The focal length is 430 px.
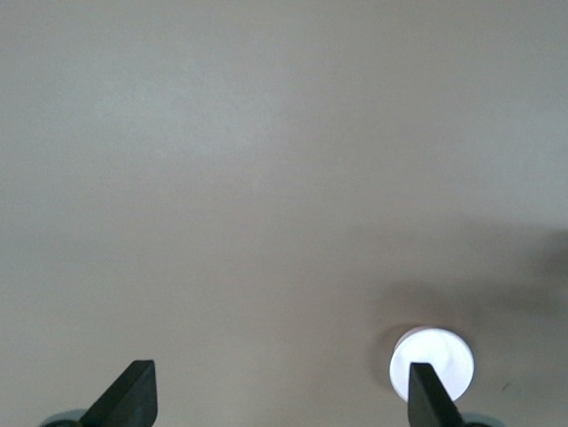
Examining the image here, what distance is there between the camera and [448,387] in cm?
62.7

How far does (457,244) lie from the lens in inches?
24.22

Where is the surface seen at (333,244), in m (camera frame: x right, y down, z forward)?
(0.074, 0.046, 0.634)

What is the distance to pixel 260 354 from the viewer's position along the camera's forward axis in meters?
0.66

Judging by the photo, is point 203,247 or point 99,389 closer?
point 203,247

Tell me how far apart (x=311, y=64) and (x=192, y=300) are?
1.284ft

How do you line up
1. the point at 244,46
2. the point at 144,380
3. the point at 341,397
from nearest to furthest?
1. the point at 144,380
2. the point at 244,46
3. the point at 341,397

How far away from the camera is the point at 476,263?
61.5 cm

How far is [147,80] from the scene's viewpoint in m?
0.64

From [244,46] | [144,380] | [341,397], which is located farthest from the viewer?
[341,397]

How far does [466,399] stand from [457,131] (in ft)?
1.34

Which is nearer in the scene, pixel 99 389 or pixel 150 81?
pixel 150 81

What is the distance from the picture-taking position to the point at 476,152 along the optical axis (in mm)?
599

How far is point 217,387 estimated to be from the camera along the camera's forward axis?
67.7 cm

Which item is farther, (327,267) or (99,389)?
(99,389)

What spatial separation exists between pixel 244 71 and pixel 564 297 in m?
0.57

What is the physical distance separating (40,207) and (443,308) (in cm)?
63.2

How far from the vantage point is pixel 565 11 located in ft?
1.86

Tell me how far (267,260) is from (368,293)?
6.28 inches

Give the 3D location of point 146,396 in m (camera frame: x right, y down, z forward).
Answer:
(-0.046, 0.062, 0.146)

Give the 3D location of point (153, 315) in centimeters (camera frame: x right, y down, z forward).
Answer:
(-20.3, 15.9, 67.5)

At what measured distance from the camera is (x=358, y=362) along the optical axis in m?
0.65

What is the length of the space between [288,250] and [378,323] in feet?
0.58
